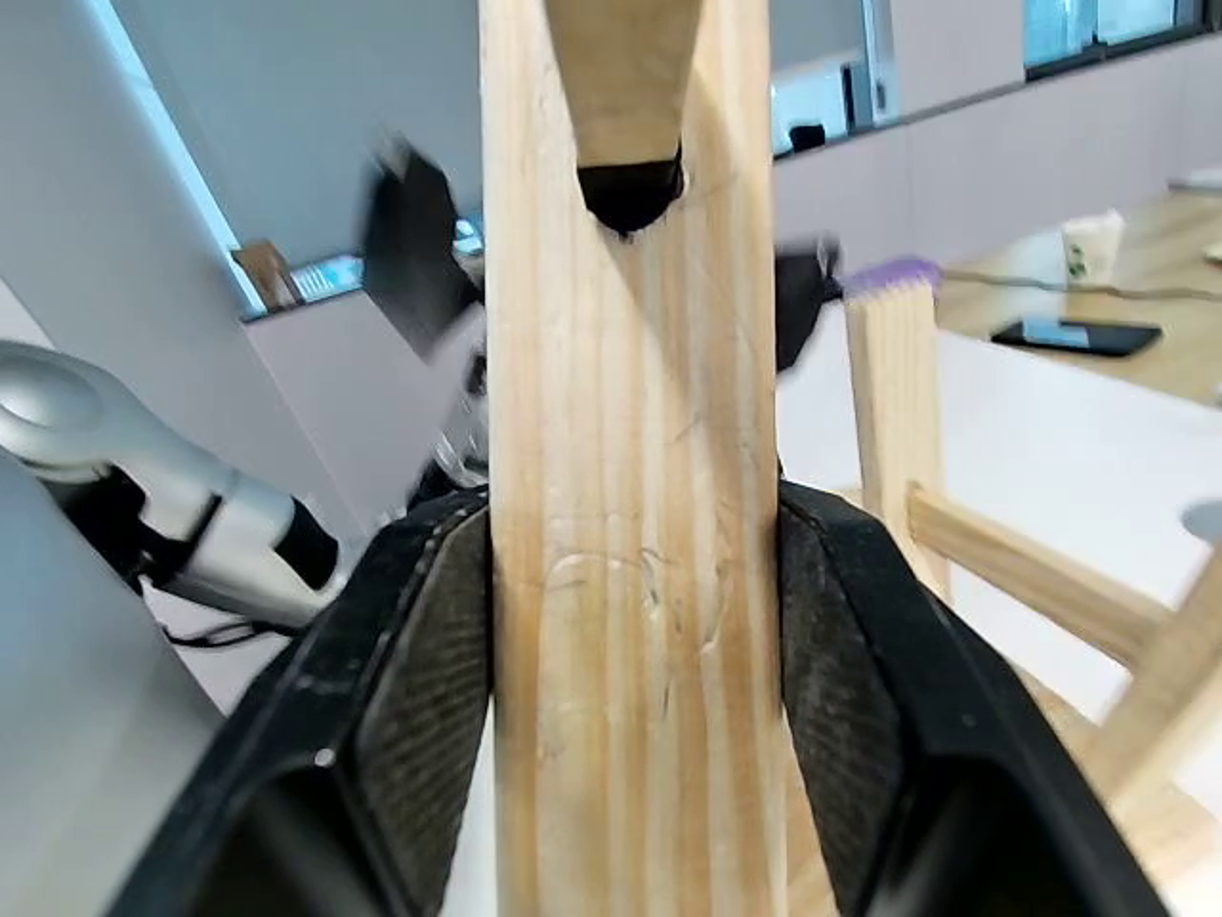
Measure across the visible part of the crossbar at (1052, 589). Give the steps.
True size ≈ 10.7 cm
Edge pixels: (912, 521), (1149, 637)
Apparent size = √((1149 - 912)² + (637 - 521)²) = 264 px
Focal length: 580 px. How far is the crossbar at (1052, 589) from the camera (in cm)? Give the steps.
Distance = focal length · true size / apparent size = 580 · 10.7 / 264 = 23.5 cm
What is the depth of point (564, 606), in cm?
8.5
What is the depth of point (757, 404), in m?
0.084
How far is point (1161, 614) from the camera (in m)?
0.181
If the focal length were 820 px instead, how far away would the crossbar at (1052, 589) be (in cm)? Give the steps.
Distance = focal length · true size / apparent size = 820 · 10.7 / 264 = 33.2 cm
